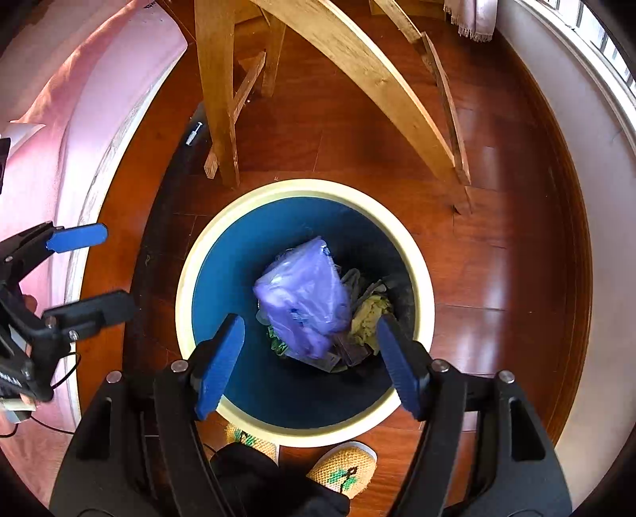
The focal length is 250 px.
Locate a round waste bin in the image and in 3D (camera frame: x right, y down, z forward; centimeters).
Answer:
[207, 254], at (-10.8, 0.5, 23.6)

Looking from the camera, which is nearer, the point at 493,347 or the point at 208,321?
the point at 208,321

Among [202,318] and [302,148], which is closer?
[202,318]

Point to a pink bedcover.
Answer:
(51, 139)

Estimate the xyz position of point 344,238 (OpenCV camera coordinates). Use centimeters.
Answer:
(4.1, -1.5, 30.7)

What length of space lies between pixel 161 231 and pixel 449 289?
72.4 cm

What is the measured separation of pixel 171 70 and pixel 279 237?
0.441m

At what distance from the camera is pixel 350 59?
159 mm

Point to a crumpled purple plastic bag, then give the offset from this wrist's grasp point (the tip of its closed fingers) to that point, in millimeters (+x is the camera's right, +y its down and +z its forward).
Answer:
(302, 294), offset (-14, 21, 186)

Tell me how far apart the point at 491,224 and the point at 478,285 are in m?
0.130

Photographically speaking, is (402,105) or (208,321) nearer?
(402,105)

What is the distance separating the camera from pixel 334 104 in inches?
22.15

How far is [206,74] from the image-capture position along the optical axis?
20.4cm

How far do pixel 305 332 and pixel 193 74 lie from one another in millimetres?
589

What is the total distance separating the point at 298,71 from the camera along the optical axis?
0.631 meters

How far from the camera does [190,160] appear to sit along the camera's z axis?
635 mm

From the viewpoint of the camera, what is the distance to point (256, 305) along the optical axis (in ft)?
1.188

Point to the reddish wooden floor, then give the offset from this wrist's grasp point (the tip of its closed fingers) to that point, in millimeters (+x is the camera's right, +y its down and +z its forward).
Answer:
(496,258), offset (371, -19, 259)

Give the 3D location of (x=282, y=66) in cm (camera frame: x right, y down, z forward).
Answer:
(-9.9, -62.7, 65.7)

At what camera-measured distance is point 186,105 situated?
42.4 cm

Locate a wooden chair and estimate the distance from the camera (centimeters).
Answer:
(216,99), 24.9 centimeters

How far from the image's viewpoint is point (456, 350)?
374 millimetres
